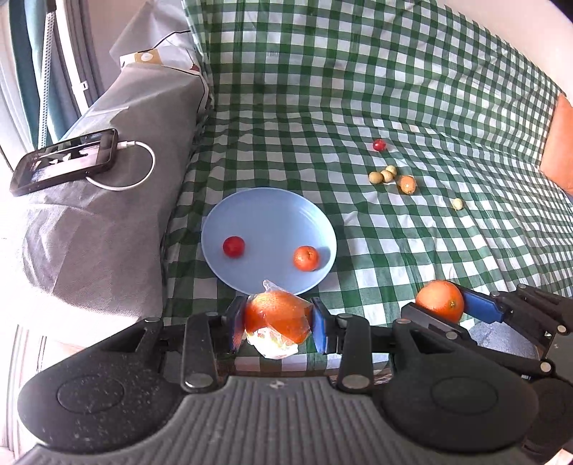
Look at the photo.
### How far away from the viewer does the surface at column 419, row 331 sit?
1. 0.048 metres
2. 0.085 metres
2. 0.085 metres

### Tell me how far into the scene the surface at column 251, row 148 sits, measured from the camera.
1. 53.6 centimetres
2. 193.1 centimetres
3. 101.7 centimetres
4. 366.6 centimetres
1. 53.6 centimetres

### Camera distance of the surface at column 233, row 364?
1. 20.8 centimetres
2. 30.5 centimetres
2. 30.5 centimetres

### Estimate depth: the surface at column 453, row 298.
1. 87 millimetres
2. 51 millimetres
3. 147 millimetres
3. 147 millimetres

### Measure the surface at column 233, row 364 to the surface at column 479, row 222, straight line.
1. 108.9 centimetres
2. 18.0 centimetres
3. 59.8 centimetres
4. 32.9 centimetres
3. 59.8 centimetres

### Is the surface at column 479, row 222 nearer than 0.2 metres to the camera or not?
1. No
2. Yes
1. No

